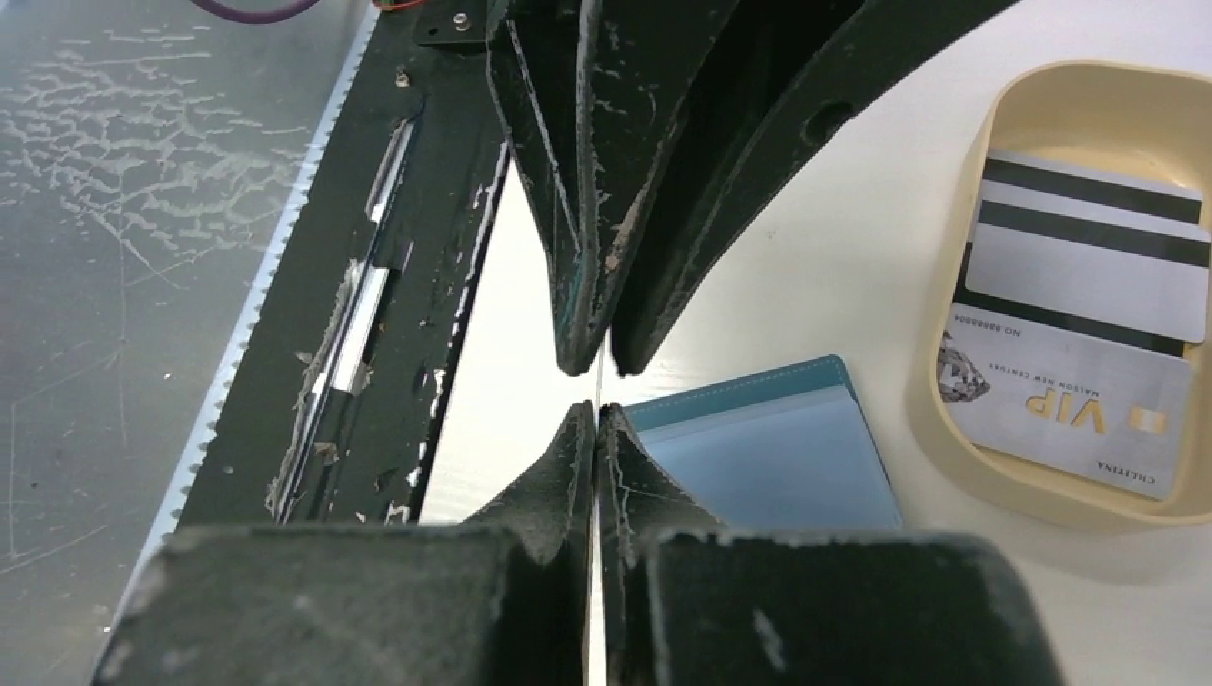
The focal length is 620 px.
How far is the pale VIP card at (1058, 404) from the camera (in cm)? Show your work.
Actual size ~ 5.4 cm
Edges: (1044, 463), (1076, 333)
Size in pixels = sqrt((1076 - 1044)**2 + (463 - 333)**2) = 134 px
Distance from the camera = focal length * actual size / size in pixels = 620 * 5.4 / 134 = 25.0 cm
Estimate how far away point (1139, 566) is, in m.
0.219
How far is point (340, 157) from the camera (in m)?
0.364
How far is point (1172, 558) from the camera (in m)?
0.219
